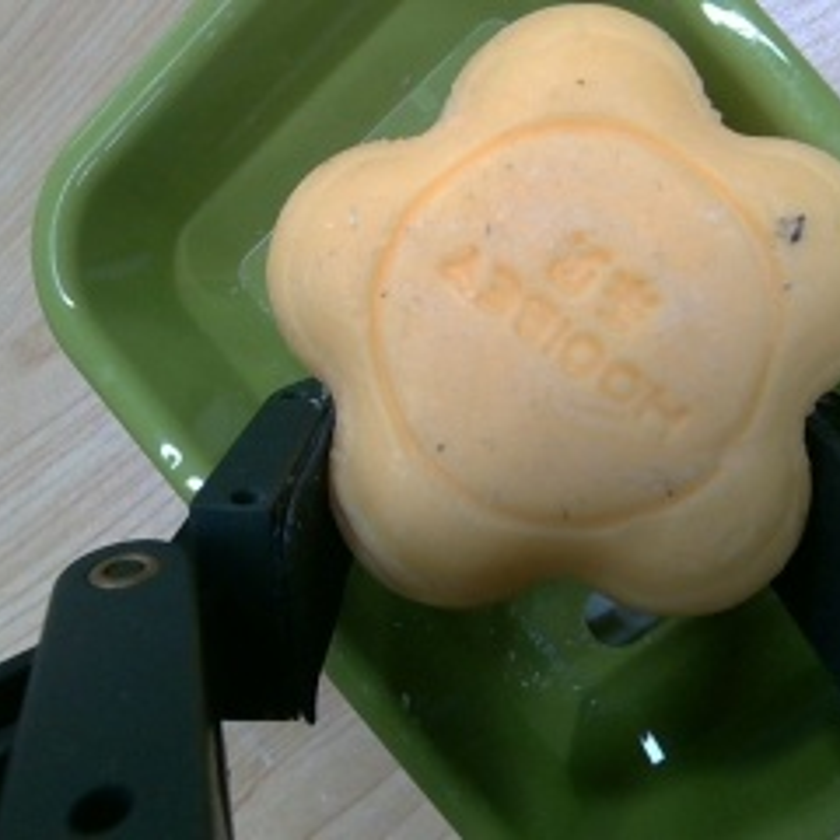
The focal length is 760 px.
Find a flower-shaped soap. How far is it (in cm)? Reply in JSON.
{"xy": [582, 274], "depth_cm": 6.2}
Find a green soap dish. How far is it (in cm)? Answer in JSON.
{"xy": [673, 736], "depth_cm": 11.9}
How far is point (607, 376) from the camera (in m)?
0.062
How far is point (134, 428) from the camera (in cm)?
9.4
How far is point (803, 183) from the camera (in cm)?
6.6
